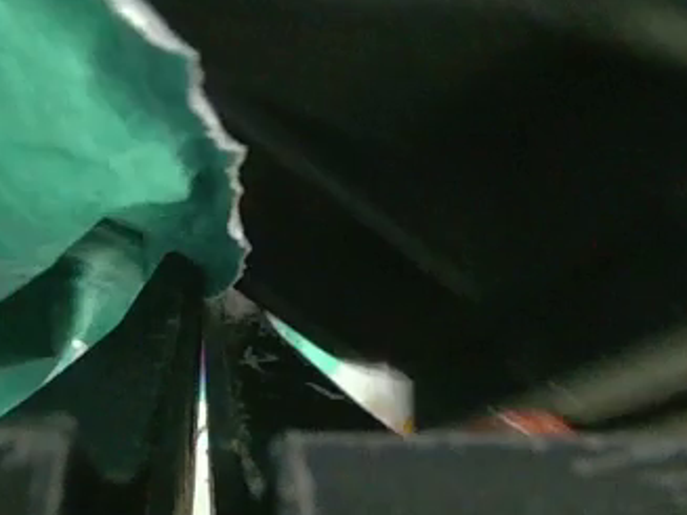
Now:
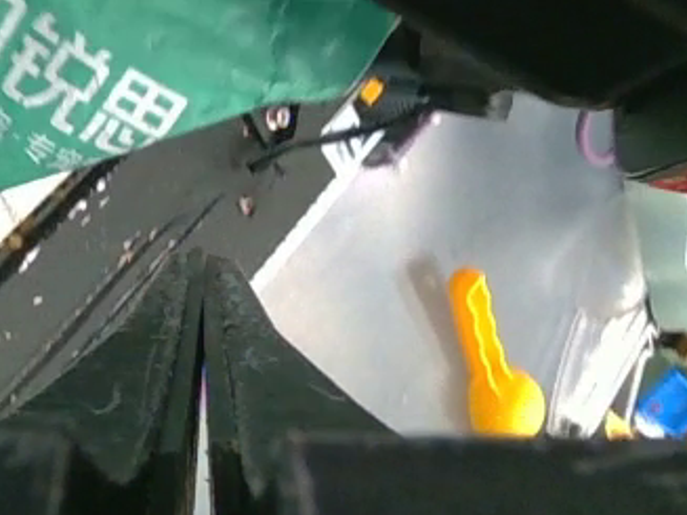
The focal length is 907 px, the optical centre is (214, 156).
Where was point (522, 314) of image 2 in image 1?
hidden
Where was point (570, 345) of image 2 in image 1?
hidden
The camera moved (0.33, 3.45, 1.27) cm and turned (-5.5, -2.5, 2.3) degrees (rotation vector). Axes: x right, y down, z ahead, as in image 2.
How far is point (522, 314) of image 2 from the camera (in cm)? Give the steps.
Same point in image 1: hidden, so can't triangulate
Depth by eye ≈ 74.7 cm
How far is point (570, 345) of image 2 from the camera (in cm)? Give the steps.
Same point in image 1: hidden, so can't triangulate
Depth by eye ≈ 80.7 cm
